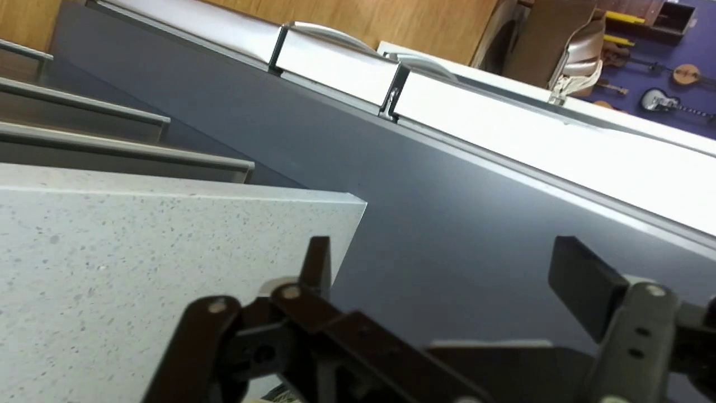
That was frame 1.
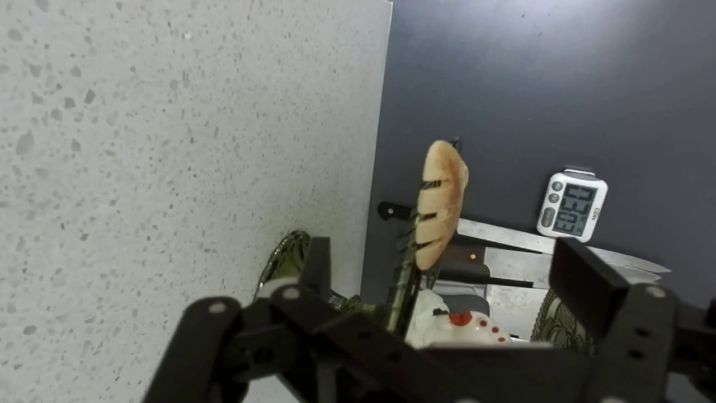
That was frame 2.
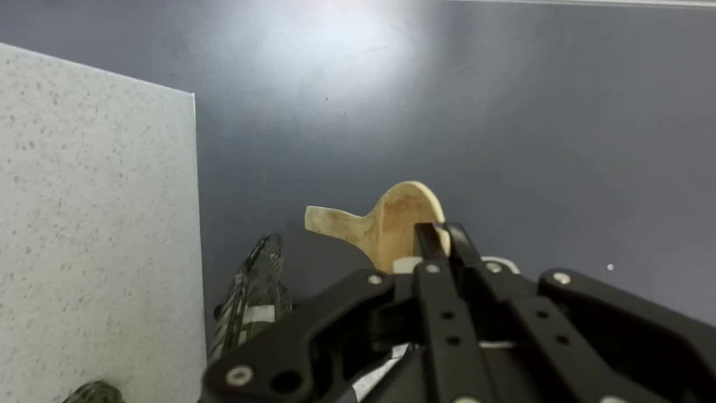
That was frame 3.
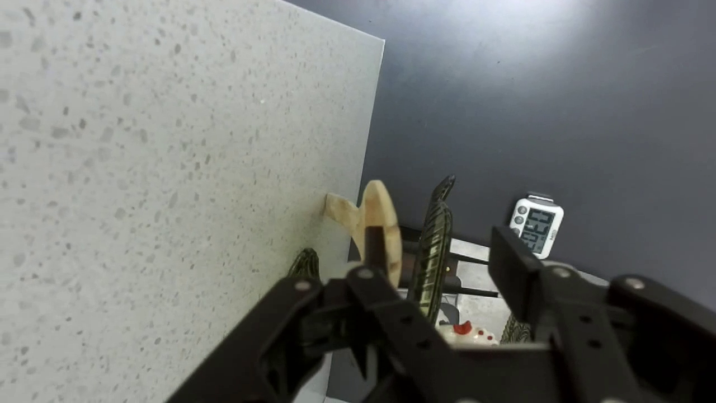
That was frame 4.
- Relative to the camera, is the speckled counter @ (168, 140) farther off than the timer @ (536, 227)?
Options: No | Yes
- No
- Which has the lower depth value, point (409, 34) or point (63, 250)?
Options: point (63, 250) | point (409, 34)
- point (63, 250)
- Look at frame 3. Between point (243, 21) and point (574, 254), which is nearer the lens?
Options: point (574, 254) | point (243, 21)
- point (243, 21)
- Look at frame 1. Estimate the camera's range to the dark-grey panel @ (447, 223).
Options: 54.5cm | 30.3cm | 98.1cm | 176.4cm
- 54.5cm
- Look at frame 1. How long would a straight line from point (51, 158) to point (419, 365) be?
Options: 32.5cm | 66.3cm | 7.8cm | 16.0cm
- 32.5cm
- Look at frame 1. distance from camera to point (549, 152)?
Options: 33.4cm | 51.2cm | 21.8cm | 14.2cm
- 51.2cm
